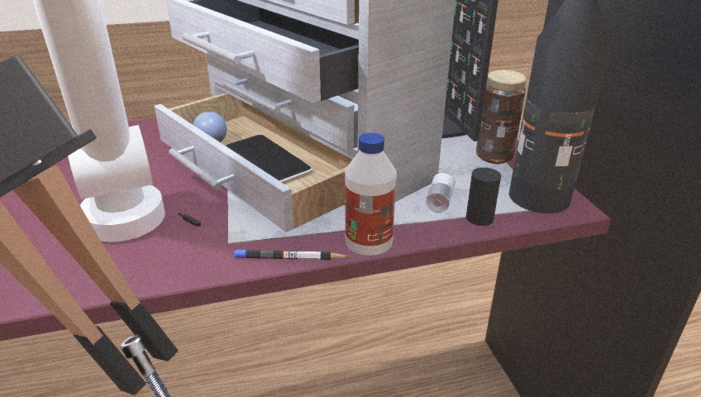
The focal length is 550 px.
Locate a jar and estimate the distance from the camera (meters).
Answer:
(501, 116), 0.856 meters

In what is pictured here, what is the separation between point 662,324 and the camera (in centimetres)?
98.1

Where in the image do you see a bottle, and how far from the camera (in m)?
[369, 198], 0.656 m

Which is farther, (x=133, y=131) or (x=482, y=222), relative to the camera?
(x=482, y=222)

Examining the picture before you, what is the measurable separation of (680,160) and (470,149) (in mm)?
333

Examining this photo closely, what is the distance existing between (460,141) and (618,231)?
36.7 centimetres

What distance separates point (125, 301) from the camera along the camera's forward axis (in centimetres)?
30.1

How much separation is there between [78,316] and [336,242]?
46.2 centimetres

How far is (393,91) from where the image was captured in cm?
70.7

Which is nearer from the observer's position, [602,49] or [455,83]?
[602,49]

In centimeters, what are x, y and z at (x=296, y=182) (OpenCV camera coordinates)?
(-8.0, -2.4, 81.8)

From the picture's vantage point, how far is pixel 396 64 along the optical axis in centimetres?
69.0

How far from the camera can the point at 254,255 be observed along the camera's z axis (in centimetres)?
69.4

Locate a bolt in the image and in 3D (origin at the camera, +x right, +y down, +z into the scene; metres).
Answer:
(144,365), at (-0.117, 0.094, 0.312)

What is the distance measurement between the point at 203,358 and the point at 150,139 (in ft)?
2.90

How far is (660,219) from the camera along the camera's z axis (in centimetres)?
95.3

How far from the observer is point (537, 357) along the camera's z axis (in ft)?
4.64

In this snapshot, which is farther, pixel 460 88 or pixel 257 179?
pixel 460 88

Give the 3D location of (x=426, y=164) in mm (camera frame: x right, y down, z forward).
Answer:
(114, -51, 824)

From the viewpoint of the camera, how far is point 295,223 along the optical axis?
72.1 cm

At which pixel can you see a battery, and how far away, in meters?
(441, 193), 0.768 meters
